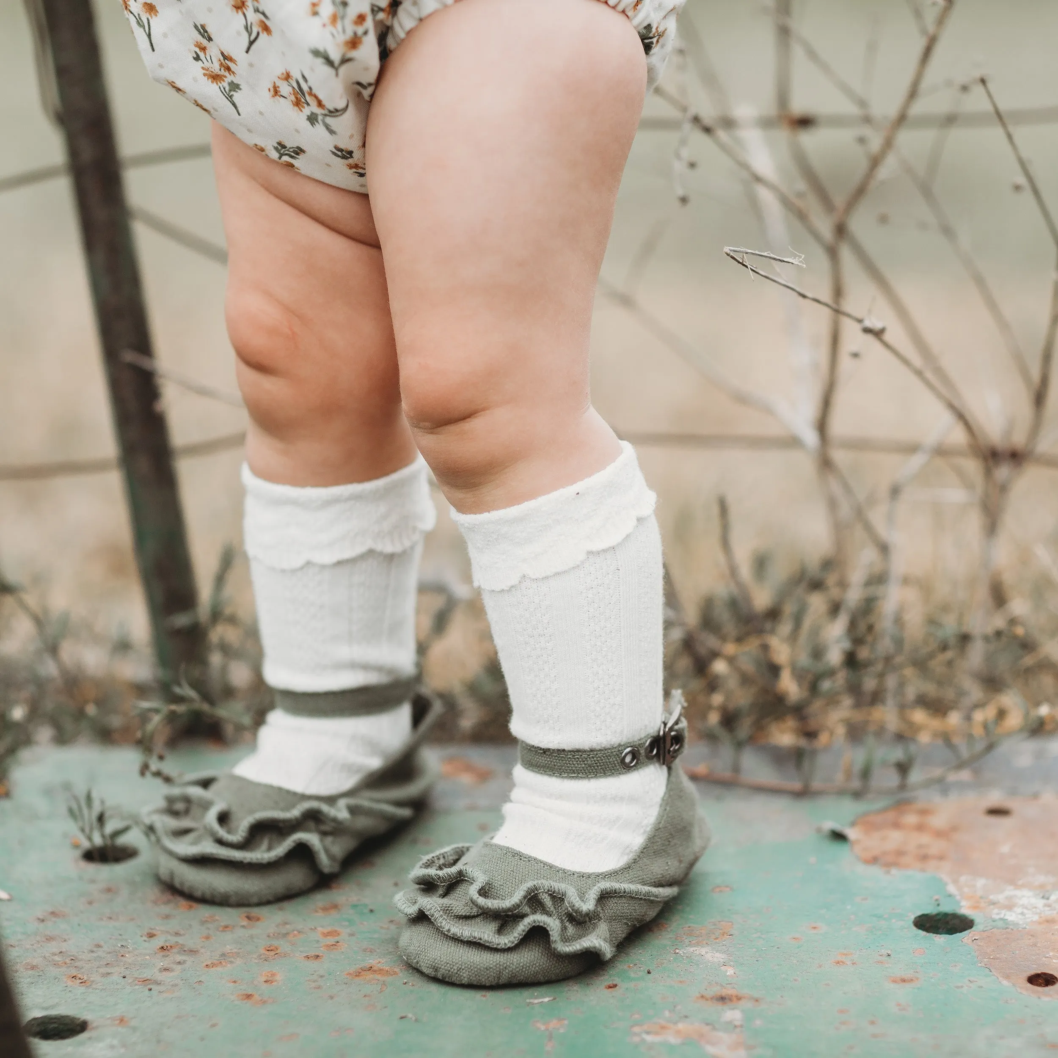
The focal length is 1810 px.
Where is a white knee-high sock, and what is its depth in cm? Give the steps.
Location: (579, 654)
Endpoints: (572, 486), (585, 870)
Apparent size = sqrt((585 - 572)**2 + (870 - 486)**2) = 384 px
True size ~ 13.7 cm
Distance from the camera = focal length * true size / apparent size = 1810 * 13.7 / 384 = 64.6 cm
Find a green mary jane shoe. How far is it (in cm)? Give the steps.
Location: (543, 897)
Endpoints: (416, 967), (695, 794)
Apparent size = sqrt((695 - 416)**2 + (967 - 794)**2) = 328 px
True size ~ 11.7 cm
Distance from the camera = focal length * true size / apparent size = 1810 * 11.7 / 328 = 64.6 cm
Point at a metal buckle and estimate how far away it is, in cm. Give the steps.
Location: (669, 733)
Endpoints: (660, 763), (681, 691)
Apparent size = sqrt((681 - 660)**2 + (763 - 691)**2) = 75 px
True size ~ 2.8 cm
Distance from the camera = focal length * true size / apparent size = 1810 * 2.8 / 75 = 67.6 cm
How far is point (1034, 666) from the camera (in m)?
0.93
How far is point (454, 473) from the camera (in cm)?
63.6
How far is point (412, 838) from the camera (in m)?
0.76
